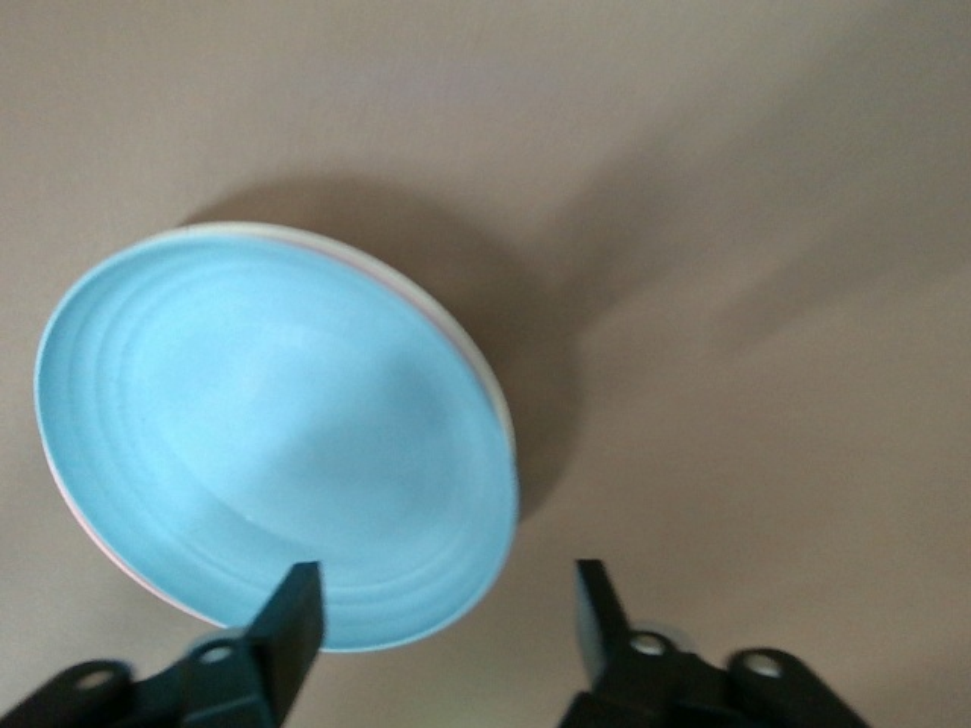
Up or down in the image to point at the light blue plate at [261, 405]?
up

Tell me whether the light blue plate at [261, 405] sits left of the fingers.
yes

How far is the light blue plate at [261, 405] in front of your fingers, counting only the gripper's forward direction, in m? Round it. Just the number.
0.09

